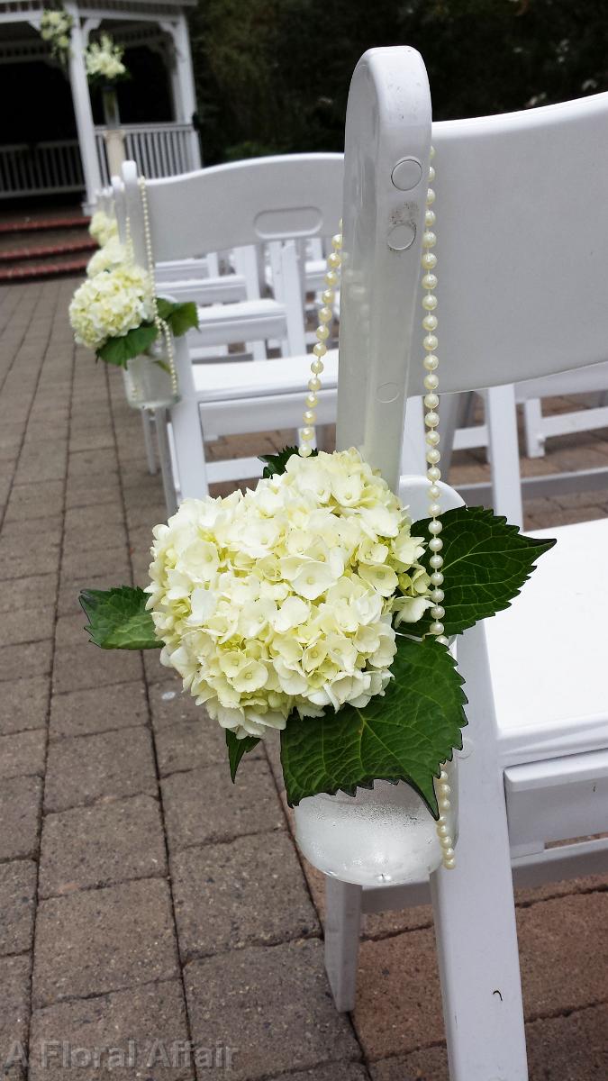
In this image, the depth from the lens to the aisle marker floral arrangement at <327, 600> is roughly 100.7cm.
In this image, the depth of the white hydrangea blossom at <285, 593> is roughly 101.5cm.
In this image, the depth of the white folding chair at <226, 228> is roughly 252.7cm.
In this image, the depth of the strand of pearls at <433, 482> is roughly 107.2cm.
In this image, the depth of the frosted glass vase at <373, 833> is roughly 105.5cm.
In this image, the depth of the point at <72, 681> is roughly 266.8cm.
